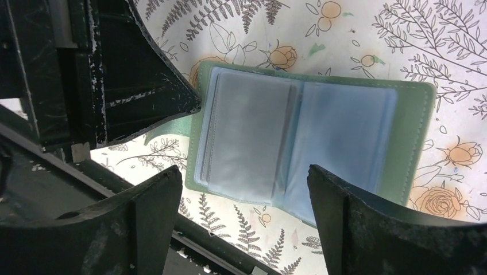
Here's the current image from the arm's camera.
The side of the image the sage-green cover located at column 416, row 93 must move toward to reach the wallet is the left.
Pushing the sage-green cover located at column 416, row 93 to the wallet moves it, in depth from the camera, farther
